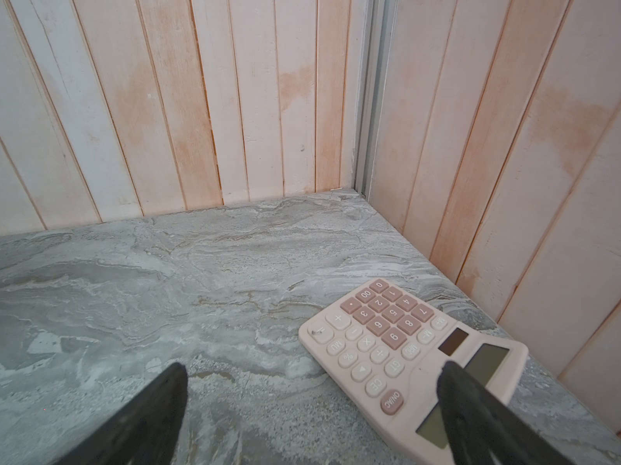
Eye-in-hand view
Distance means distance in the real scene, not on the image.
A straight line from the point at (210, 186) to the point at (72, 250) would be 0.207 m long.
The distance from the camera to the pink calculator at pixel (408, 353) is 0.217 m.
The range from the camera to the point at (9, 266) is 0.350 m.
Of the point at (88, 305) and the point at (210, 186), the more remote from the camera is the point at (210, 186).
